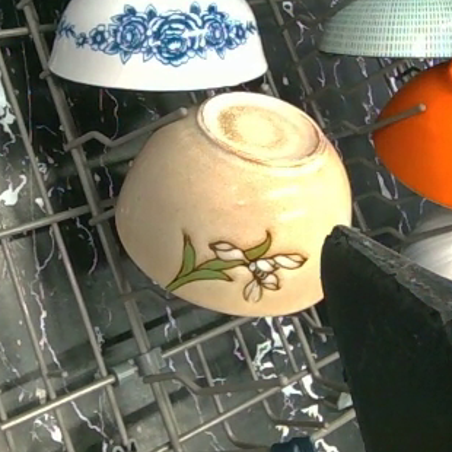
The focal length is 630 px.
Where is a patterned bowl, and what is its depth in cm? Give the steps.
Position in the image: (155, 32)
Edge pixels: (59, 23), (254, 23)
Apparent size = 254 - 59 = 195 px
Real size ≈ 9.7 cm
Depth = focal length × real size / apparent size = 630 × 9.7 / 195 = 31.3 cm
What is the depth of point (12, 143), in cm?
36.5
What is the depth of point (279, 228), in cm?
26.2
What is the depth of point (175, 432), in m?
0.345
